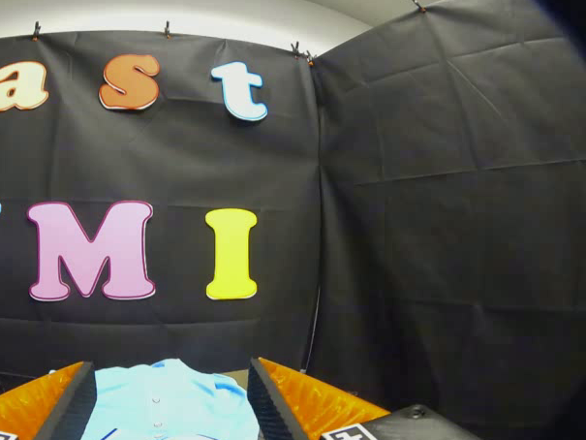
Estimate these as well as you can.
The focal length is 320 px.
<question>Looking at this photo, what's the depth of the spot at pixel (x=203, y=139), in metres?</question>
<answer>It's about 0.977 metres away.</answer>
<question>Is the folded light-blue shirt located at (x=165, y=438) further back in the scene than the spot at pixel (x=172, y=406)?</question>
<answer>No</answer>
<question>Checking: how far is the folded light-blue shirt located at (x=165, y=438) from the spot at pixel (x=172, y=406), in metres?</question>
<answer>0.066 metres</answer>
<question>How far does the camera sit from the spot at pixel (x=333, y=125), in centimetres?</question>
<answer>Looks like 117.3 centimetres.</answer>
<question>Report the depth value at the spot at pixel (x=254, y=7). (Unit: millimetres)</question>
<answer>Maybe 1770 millimetres.</answer>
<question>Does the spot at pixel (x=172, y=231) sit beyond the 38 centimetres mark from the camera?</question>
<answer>Yes</answer>
